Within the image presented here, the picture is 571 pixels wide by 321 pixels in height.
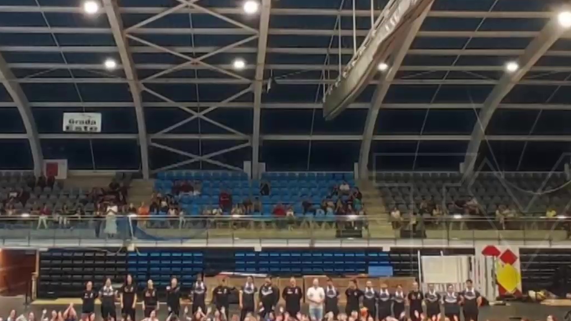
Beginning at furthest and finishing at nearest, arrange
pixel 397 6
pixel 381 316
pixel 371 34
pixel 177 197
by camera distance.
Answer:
1. pixel 177 197
2. pixel 381 316
3. pixel 371 34
4. pixel 397 6

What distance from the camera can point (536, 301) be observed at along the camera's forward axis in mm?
27712

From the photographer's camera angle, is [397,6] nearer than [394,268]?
Yes

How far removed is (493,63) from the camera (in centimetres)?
2807

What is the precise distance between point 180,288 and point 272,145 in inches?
413

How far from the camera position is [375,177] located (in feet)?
114

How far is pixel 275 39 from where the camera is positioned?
25727 mm

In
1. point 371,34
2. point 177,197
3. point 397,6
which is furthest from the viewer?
point 177,197

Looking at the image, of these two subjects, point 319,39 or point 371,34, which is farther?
point 319,39

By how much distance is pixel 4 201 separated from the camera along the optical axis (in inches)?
1177

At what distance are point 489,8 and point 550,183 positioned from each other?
15.0 metres

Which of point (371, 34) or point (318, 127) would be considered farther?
point (318, 127)

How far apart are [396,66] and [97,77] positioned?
13.1 metres

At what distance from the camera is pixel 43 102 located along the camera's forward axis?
30.0 m

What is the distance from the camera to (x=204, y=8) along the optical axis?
22.9m

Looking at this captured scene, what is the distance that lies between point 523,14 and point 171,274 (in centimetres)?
1804

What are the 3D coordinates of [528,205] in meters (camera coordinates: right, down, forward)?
(12.20, 2.35, 32.58)

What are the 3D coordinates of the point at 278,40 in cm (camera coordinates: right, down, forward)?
(-34, -482, 2578)

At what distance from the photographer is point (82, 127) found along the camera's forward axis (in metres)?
28.9

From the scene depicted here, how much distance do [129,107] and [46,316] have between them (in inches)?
512

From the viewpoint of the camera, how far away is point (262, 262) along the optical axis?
92.0 feet

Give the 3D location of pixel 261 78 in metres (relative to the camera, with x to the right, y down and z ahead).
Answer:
(-1.09, -3.51, 27.29)

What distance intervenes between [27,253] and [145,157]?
794 cm
